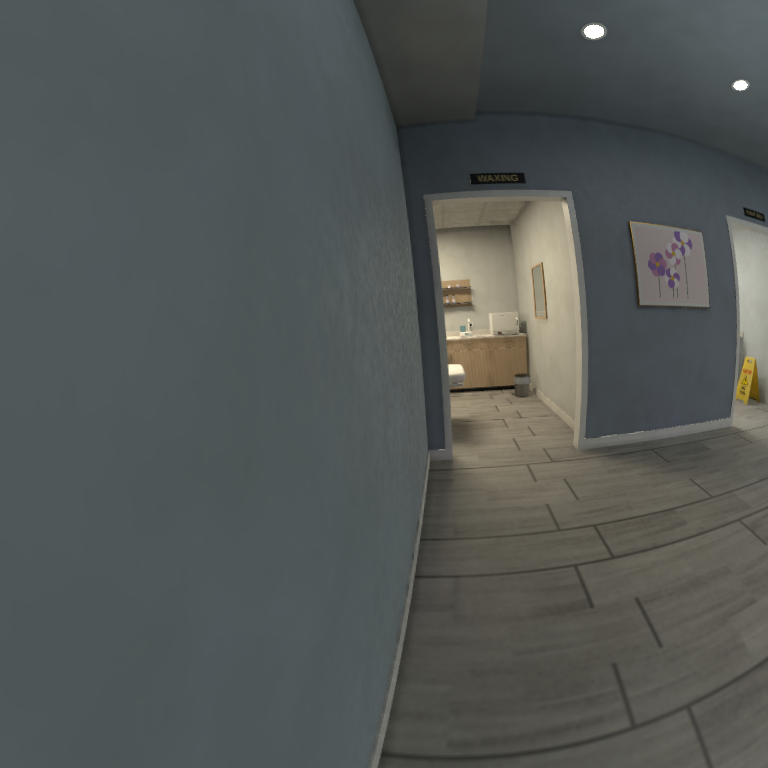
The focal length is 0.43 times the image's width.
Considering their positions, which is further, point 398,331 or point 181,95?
point 398,331

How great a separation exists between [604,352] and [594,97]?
2.19m

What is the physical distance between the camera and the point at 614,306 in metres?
2.26

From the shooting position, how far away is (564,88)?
1.57 meters

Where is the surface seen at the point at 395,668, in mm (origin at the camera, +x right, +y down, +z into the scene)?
(40, 983, 857)

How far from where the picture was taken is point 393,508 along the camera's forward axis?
3.479ft

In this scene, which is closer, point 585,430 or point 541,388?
point 585,430

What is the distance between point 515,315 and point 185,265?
16.498ft

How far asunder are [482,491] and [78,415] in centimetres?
232.8

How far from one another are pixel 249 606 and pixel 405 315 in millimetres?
1601

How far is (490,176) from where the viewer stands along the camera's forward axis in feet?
7.31

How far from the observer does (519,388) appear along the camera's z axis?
4440mm

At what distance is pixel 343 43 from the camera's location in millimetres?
691

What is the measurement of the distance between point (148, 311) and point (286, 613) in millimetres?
360

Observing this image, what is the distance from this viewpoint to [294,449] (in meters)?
0.41

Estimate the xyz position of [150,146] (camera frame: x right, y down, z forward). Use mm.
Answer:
(-178, -181, 164)

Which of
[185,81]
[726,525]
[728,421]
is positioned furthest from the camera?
[728,421]

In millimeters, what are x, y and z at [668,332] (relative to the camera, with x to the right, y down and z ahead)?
(2535, -459, 2185)

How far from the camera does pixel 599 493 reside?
183.4 cm

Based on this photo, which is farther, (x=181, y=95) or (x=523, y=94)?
(x=523, y=94)

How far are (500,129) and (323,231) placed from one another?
2670 millimetres

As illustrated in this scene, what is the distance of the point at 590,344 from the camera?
2364 mm

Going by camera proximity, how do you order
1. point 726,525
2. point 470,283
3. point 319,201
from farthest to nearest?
point 470,283
point 726,525
point 319,201
